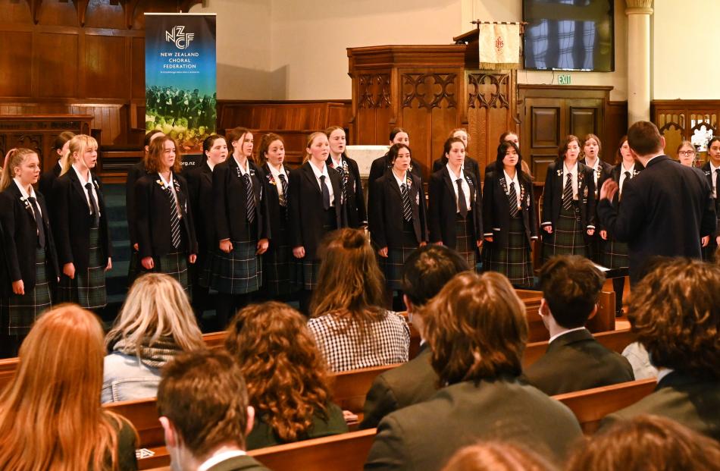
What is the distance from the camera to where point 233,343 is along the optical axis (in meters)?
2.55

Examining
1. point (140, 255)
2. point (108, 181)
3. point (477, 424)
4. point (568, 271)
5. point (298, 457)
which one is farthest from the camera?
point (108, 181)

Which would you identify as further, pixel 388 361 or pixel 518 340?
pixel 388 361

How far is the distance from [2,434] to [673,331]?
163 centimetres

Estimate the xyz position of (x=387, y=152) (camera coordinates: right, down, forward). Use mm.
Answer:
(226, -681, 7230)

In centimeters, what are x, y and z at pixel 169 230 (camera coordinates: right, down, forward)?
(-130, -4, 605)

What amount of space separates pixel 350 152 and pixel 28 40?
6270 mm

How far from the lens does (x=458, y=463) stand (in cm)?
101

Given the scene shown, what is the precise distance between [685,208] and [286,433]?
3.08m

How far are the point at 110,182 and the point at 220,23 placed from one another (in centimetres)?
386

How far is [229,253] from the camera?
20.8 ft

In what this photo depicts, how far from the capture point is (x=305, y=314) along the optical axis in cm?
667

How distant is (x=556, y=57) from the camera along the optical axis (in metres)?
12.5

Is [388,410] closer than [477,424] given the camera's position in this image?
No

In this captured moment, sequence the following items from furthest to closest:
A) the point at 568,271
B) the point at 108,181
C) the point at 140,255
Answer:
1. the point at 108,181
2. the point at 140,255
3. the point at 568,271

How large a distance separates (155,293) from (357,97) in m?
7.53

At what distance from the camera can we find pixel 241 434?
180 centimetres

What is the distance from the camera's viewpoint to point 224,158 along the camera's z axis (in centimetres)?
655

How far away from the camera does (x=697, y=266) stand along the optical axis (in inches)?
90.2

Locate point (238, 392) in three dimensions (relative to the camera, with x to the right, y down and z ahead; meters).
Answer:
(-0.25, 0.32, 1.83)

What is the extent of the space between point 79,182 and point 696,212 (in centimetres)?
388

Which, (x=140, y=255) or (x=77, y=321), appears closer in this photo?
(x=77, y=321)

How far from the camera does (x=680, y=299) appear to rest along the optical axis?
2.22 m
